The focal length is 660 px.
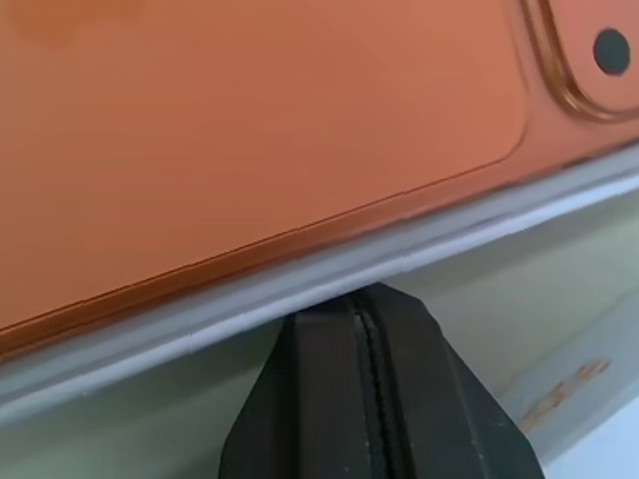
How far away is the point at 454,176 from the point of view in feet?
0.294

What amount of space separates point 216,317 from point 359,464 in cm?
2.6

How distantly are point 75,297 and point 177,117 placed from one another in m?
0.024

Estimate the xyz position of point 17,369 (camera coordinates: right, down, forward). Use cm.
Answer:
(-3.3, 1.4, 7.1)

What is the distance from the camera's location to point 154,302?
0.075 m

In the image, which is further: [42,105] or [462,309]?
[462,309]

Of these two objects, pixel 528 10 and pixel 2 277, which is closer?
pixel 2 277

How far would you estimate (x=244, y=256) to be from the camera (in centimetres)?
7.9

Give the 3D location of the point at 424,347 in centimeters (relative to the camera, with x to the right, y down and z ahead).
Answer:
(1.1, 1.2, 7.2)

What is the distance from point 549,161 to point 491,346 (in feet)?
0.101

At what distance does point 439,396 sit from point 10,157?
0.052 meters

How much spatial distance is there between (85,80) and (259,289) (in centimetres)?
3.1

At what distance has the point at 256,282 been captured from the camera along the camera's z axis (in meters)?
0.079

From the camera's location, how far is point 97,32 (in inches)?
2.95

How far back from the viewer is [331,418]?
6.5 cm

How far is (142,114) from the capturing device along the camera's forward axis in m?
0.076

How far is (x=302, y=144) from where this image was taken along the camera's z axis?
0.269 ft

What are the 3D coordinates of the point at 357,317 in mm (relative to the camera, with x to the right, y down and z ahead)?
(4, 9, 76)

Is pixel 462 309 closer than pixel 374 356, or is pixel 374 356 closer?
pixel 374 356

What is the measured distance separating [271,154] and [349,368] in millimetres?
28

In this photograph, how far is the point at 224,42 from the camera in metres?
0.079
